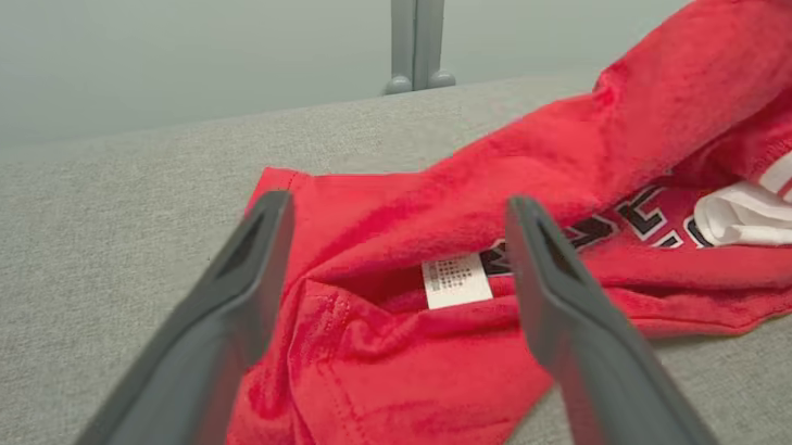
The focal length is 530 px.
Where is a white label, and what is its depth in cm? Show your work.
Pixel: (459, 281)
Opposite edges: (425, 286), (486, 275)
Size in pixels = sqrt((486 - 425)^2 + (286 - 275)^2) = 62 px
Physical size: about 2.4 cm
Distance from the camera = focal length * physical size / size in pixels = 530 * 2.4 / 62 = 20.5 cm
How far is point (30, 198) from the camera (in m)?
0.294
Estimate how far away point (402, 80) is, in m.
0.719
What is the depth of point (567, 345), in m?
0.074
